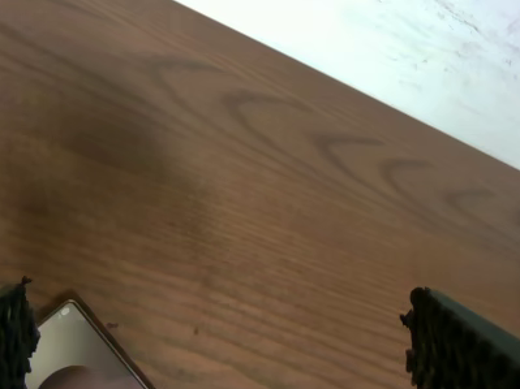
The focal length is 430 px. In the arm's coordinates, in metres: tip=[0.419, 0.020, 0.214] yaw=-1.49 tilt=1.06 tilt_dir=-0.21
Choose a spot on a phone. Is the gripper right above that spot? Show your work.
Phone: pixel (82, 367)
Going straight down, the gripper lands at: (69, 372)
Gap right in the image ≈ 0.008 m
Gap up in the image ≈ 0.003 m
Image right, in the arm's axes = (cos(yaw), sin(yaw)) = (cos(-1.49), sin(-1.49)) = (0.081, -0.997)
Image up, in the arm's axes = (-sin(yaw), cos(yaw)) = (0.997, 0.081)
Move = gap right × image right + gap up × image up = 0.008 × (0.081, -0.997) + 0.003 × (0.997, 0.081) = (0.004, -0.008) m
New position = tip + move = (0.419, 0.020) + (0.004, -0.008) = (0.423, 0.012) m
Distance to move = √(0.004² + (-0.008)²) = 0.009 m
Lined up (within 0.02 m)? 0.009 < 0.02, so yes
